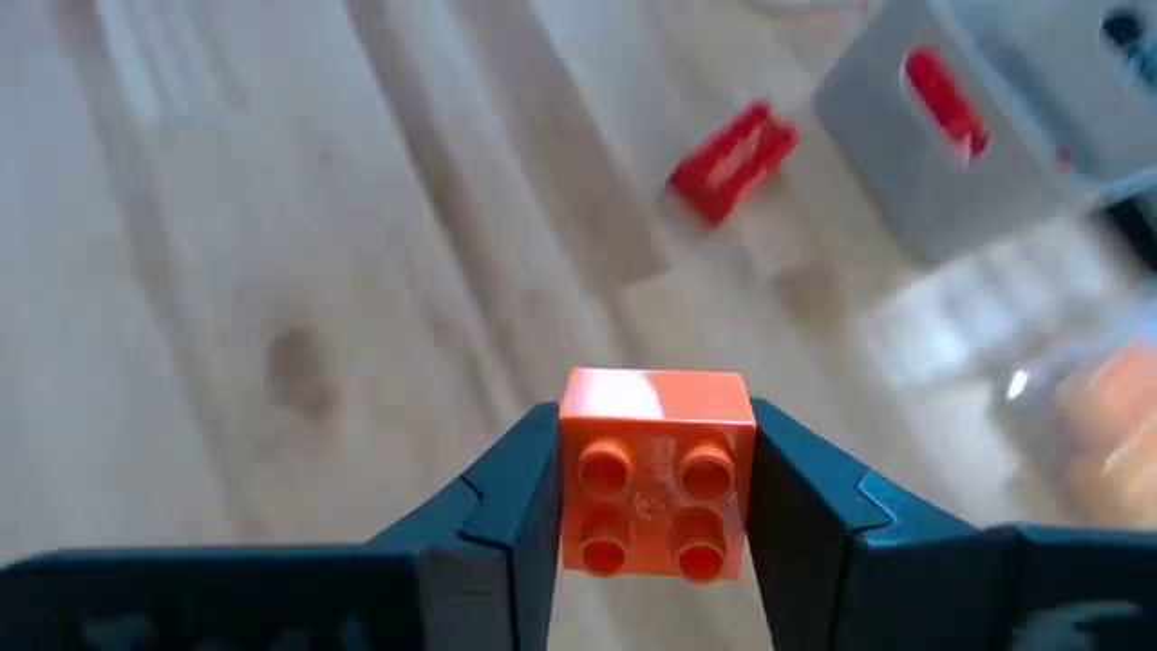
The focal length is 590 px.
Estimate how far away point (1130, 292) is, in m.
0.358
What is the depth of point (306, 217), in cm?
21.6
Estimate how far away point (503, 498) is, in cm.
7.0
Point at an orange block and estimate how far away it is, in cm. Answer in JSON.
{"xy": [658, 474], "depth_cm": 9.5}
